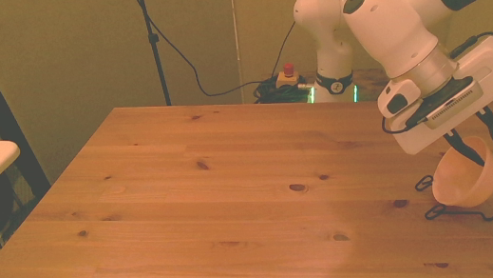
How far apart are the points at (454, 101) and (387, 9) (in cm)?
17.5
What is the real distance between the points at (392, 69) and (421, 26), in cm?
7.0
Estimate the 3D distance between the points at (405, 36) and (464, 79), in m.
0.117
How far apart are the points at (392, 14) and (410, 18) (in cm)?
2.8
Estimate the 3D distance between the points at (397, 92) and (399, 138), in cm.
7.9
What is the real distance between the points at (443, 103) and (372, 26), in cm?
16.4
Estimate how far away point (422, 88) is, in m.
0.542
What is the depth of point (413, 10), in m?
0.529
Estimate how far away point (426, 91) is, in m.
0.544
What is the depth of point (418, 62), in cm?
53.3
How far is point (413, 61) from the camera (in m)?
0.529
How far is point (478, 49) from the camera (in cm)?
53.8
